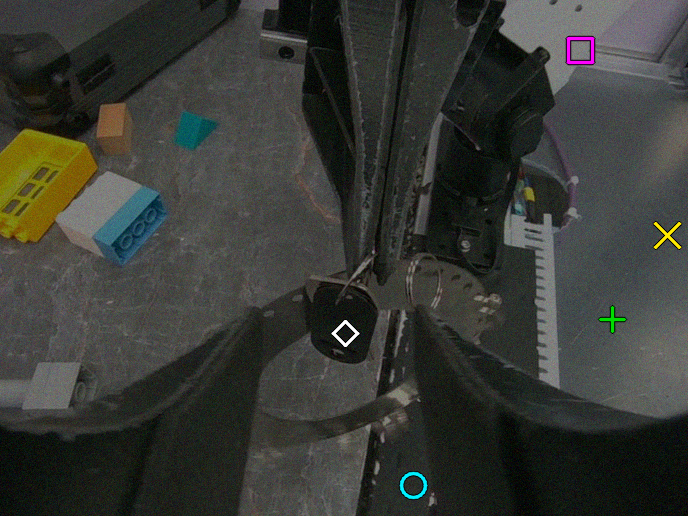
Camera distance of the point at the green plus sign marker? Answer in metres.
about 0.387 metres
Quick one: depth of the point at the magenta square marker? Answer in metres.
about 0.337 metres
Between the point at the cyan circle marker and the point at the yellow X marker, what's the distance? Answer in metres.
about 0.342 metres
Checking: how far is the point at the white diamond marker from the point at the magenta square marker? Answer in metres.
about 0.306 metres
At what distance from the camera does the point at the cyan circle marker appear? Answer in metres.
about 0.309 metres
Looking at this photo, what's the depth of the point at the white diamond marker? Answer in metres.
about 0.155 metres
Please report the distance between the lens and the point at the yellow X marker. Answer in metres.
about 0.441 metres
